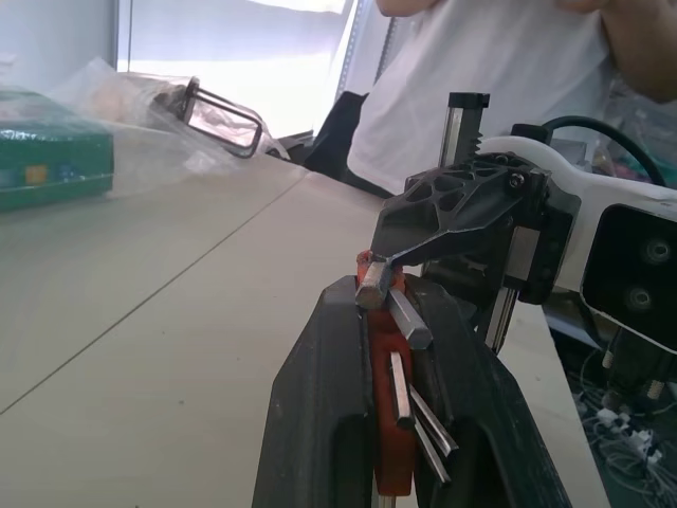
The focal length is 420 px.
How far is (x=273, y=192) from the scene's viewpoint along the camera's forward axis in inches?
24.07

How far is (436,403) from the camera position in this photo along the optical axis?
0.062m

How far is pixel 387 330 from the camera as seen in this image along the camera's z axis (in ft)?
0.241

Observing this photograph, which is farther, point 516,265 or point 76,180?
point 76,180

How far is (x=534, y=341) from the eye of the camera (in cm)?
47.3

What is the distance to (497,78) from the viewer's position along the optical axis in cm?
61.3

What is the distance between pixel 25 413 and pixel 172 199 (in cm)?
30.5

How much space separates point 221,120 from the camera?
2.151 ft

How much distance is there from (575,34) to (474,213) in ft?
2.017

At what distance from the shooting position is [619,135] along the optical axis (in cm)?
21.2

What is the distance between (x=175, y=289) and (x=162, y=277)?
0.061 feet

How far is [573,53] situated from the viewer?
58.7 cm

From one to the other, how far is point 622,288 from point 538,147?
58 millimetres

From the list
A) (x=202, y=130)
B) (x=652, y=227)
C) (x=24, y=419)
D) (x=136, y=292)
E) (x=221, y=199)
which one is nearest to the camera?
(x=652, y=227)

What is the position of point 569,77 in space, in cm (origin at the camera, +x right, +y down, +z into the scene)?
(33.1, -25.9, 60.1)

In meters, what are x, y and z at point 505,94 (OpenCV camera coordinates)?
(0.243, -0.239, 0.616)

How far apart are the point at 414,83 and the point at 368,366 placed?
68.2 cm

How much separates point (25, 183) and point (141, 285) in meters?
0.148

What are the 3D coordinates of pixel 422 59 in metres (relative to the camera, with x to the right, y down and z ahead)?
(0.129, -0.309, 0.654)

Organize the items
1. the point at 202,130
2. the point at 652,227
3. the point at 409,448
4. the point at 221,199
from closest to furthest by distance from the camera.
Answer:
1. the point at 409,448
2. the point at 652,227
3. the point at 221,199
4. the point at 202,130

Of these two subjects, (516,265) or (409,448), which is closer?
(409,448)

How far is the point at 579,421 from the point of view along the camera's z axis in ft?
1.236

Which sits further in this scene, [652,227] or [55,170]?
[55,170]
